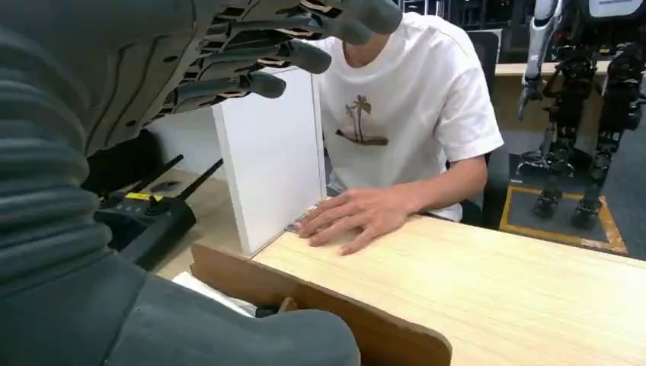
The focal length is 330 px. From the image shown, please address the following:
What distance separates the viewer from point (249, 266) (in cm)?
21.7

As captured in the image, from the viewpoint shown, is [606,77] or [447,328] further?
[606,77]

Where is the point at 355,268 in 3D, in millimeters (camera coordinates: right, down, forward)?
(44, 106, 423)

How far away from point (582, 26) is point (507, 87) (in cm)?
84.4

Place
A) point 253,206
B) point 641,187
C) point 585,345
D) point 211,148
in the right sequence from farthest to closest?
1. point 641,187
2. point 211,148
3. point 253,206
4. point 585,345

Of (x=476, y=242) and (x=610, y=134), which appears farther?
(x=610, y=134)

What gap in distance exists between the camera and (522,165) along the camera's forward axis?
244.3cm

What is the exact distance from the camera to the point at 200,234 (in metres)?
0.512

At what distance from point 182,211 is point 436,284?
13.98 inches

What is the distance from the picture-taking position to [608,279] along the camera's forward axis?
0.376 metres

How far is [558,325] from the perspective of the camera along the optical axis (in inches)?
12.85

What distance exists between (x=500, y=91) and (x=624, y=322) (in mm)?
2379

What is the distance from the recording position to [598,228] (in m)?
1.730

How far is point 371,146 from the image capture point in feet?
2.644

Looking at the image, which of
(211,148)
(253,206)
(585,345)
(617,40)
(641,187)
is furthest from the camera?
(641,187)

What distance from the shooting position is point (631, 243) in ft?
5.113

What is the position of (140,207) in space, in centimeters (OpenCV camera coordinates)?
(-26.3, 3.1, 48.2)

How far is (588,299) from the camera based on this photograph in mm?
352

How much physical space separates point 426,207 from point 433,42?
33.0cm

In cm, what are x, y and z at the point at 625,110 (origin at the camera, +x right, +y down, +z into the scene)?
(141.7, -34.7, 153.2)

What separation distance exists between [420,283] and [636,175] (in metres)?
2.660

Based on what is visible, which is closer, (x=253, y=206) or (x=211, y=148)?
(x=253, y=206)

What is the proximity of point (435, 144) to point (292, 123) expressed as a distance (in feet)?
1.299
